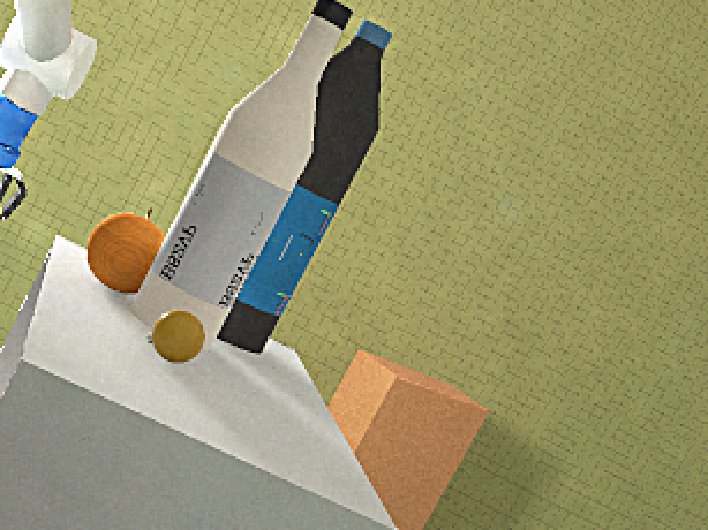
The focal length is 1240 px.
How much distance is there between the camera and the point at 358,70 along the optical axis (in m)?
1.111

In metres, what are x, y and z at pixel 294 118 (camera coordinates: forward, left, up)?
(1.001, 0.048, 0.117)

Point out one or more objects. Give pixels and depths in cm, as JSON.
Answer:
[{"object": "ball", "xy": [178, 337], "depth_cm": 90.5}]

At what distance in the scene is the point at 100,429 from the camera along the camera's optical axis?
2.445ft

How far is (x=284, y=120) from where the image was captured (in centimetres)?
99.7

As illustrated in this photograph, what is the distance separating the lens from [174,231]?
3.331 ft

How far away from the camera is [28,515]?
29.39 inches

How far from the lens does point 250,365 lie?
1.070 m

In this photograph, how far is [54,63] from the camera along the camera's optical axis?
1.505 m

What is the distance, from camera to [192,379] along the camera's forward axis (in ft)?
2.983
